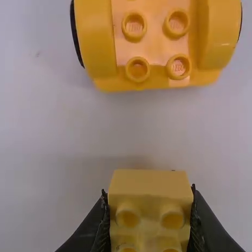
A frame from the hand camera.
Which one is closer up, the yellow block @ column 150, row 183 or the spot at pixel column 32, row 209?

The yellow block @ column 150, row 183.

Give the depth of the spot at pixel column 67, row 73 relative to the camera. (Unit: millimetres) Roughly is fine. Write numbers in words.

One hundred three millimetres.

Can you tell how far the spot at pixel column 7, row 5 is from the camera? (Unit: millimetres) Roughly is fine. Write numbers in words.

Ninety-nine millimetres.

Give the depth of the spot at pixel column 215, row 135 relative to the camera. (Unit: millimetres) Roughly is fine. Write numbers in words.

One hundred seven millimetres.

i need the depth for the spot at pixel column 9, row 217
(Unit: millimetres) Roughly is fine. Write numbers in words.

One hundred sixteen millimetres.

Camera-to-spot at pixel column 92, row 225 range? (Unit: millimetres) Roughly is fine. Write numbers in words.

Sixty-six millimetres.

